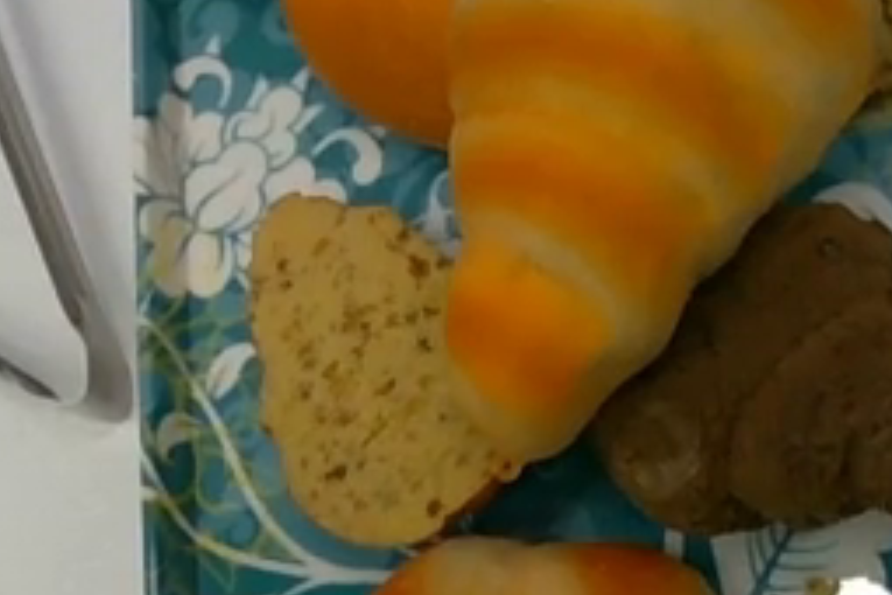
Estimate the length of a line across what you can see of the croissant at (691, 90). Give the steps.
Physical span ≈ 7.5 cm
Opposite edges: (452, 90), (865, 90)
Span in pixels = 865 − 452 = 413 px
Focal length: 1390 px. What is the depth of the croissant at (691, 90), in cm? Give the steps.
Depth = focal length × physical span / span in pixels = 1390 × 7.5 / 413 = 25.2 cm
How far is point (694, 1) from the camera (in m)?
0.237
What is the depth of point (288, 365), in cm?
32.4
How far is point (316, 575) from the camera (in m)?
0.331
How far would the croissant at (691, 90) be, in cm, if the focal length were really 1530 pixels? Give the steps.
Depth = focal length × physical span / span in pixels = 1530 × 7.5 / 413 = 27.8 cm
